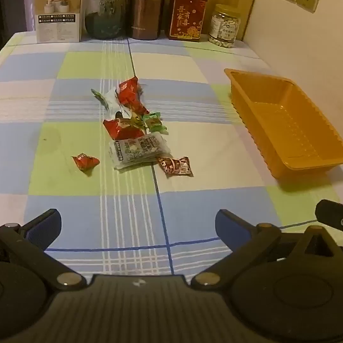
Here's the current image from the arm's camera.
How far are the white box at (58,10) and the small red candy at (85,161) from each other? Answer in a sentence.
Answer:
The distance from the white box at (58,10) to the small red candy at (85,161) is 490 mm.
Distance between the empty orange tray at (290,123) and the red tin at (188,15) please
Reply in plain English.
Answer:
Straight-line distance, the empty orange tray at (290,123) to the red tin at (188,15): 448 mm.
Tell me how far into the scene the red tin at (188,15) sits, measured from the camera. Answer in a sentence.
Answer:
The red tin at (188,15) has a depth from the camera of 615 mm.
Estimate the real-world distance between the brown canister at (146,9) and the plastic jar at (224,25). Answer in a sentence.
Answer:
The direct distance between the brown canister at (146,9) and the plastic jar at (224,25) works out to 265 mm.
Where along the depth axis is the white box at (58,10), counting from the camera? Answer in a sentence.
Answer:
In camera coordinates, the white box at (58,10) has a depth of 476 mm.
